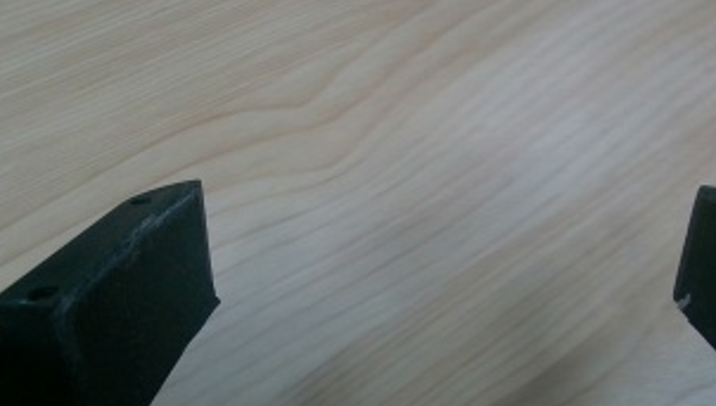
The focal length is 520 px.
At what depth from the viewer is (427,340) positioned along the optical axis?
0.13 meters

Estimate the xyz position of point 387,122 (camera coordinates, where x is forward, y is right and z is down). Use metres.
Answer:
(0.162, 0.010, -0.025)

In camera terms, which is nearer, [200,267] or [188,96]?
[200,267]

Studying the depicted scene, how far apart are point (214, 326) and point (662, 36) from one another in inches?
6.53

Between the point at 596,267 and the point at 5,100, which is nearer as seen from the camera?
the point at 596,267

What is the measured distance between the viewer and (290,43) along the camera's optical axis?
183 mm

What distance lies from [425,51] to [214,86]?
7.3cm

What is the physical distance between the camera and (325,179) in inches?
6.13

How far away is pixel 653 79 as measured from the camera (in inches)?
6.10

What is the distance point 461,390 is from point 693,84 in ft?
0.39

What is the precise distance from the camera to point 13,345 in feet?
0.21

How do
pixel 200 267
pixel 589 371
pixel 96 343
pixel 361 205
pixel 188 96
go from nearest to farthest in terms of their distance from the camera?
pixel 96 343 → pixel 200 267 → pixel 589 371 → pixel 361 205 → pixel 188 96

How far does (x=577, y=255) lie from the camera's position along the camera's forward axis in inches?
5.26

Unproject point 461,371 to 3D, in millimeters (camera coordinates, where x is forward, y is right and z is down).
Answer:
(125, 25, 41)

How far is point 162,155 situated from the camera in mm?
168

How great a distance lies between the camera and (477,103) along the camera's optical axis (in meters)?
0.16

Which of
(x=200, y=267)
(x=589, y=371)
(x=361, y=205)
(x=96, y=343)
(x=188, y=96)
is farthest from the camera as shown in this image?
(x=188, y=96)

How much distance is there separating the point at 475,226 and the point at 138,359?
0.09 metres

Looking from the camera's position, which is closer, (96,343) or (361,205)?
(96,343)

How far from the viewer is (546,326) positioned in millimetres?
127

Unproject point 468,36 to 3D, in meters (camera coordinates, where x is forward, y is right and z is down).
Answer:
(0.174, 0.038, -0.057)

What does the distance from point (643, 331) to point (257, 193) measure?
11.2 cm

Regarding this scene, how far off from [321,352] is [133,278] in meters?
0.07
